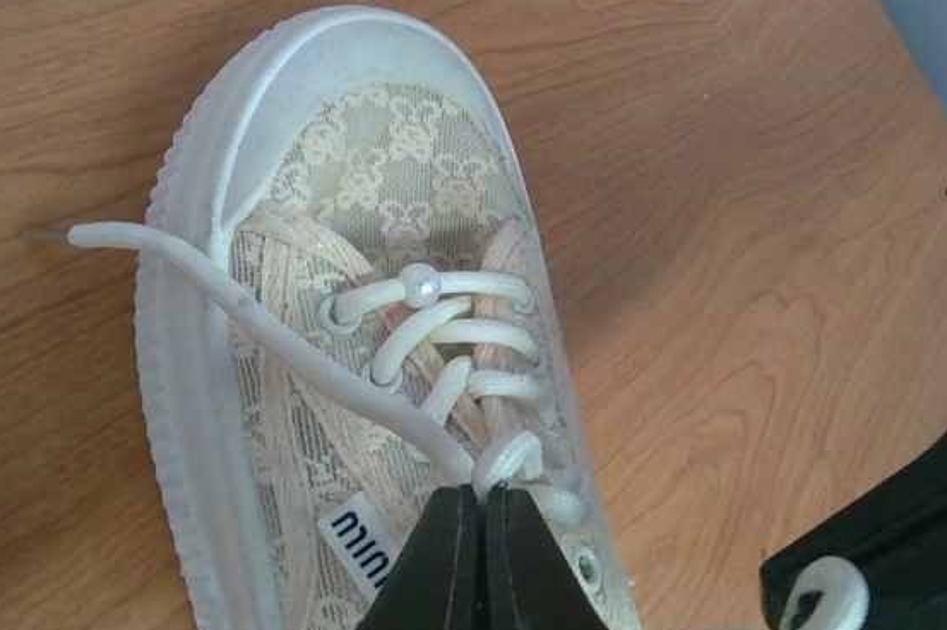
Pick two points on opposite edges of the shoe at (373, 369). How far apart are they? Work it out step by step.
True size ≈ 9.7 cm
Edge pixels: (149, 430), (555, 320)
Size in pixels = √((555 − 149)² + (430 − 320)²) = 421 px
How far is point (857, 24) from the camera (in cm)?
45.5
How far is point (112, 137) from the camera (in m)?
0.171
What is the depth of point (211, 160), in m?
0.141
